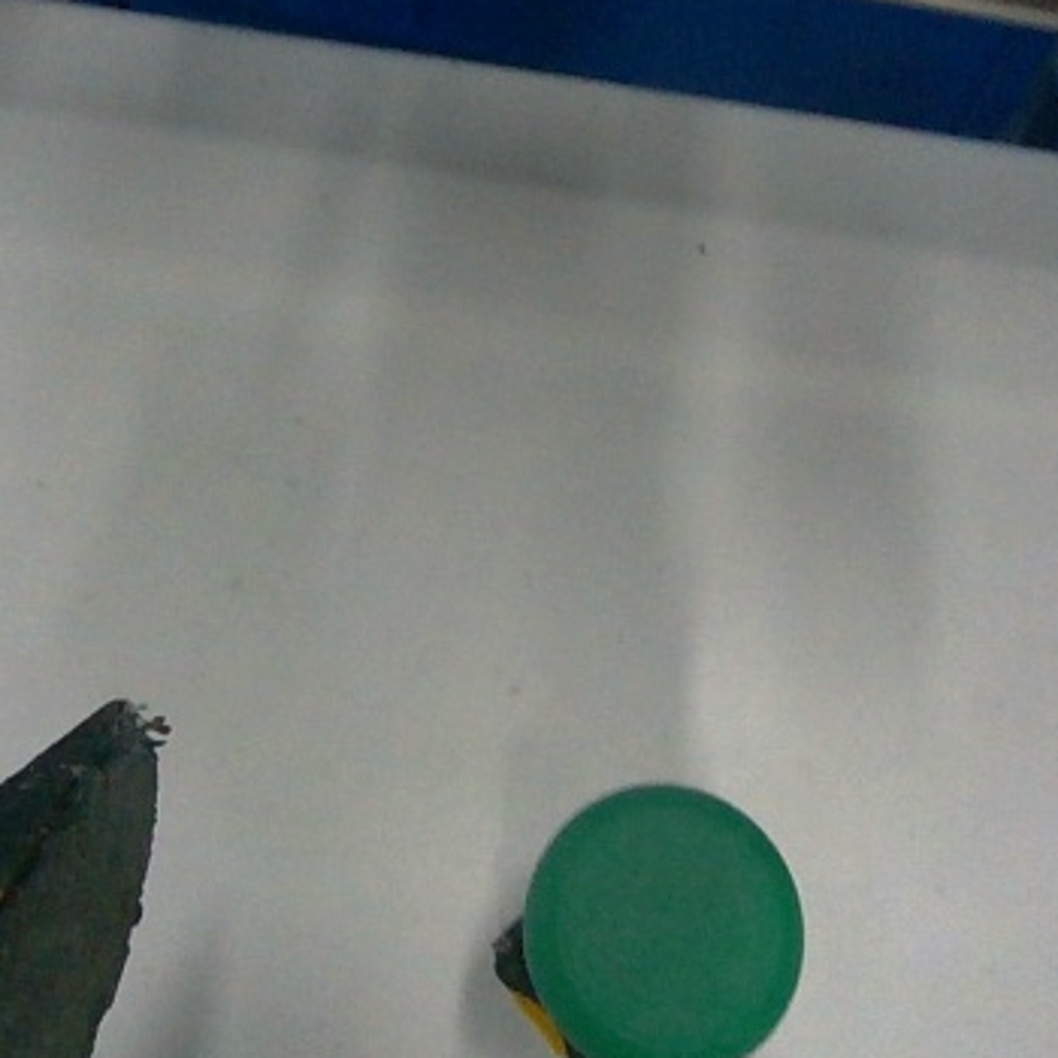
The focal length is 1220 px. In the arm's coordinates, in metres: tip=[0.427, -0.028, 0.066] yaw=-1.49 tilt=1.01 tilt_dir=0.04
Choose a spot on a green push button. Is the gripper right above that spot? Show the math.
Green push button: pixel (663, 929)
Where the gripper would land: (576, 871)
Gap right in the picture ≈ 0.012 m
Gap up in the picture ≈ -0.007 m
Picture right, in the arm's axes = (cos(yaw), sin(yaw)) = (cos(-1.49), sin(-1.49)) = (0.081, -0.997)
Picture up, in the arm's axes = (-sin(yaw), cos(yaw)) = (0.997, 0.081)
Move = gap right · picture right + gap up · picture up = 0.012 · (0.081, -0.997) + (-0.007) · (0.997, 0.081) = (-0.006, -0.013) m
New position = tip + move = (0.427, -0.028) + (-0.006, -0.013) = (0.421, -0.041) m
Length of the move = √((-0.006)² + (-0.013)²) = 0.014 m
Lined up (within 0.02 m)? 0.014 < 0.02, so yes
